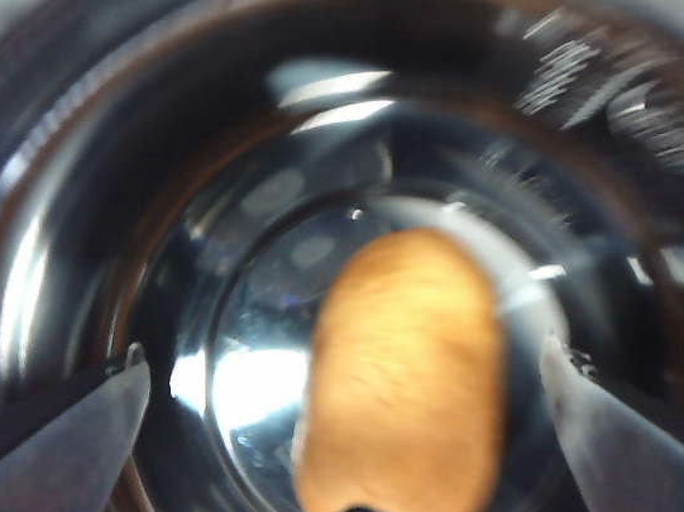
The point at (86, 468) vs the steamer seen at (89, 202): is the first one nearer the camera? yes
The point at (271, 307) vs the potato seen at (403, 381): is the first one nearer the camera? no
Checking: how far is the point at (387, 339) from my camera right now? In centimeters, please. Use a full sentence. Along the camera's viewing axis, the point at (387, 339) is 14.6 centimeters out.
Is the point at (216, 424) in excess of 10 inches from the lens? no
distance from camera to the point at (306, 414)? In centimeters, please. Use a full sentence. In camera coordinates, the point at (306, 414) has a depth of 15.2 centimeters.
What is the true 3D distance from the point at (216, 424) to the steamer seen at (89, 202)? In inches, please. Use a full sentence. Measured in 3D, the distance from the point at (216, 424) to the steamer seen at (89, 202) is 3.9 inches.
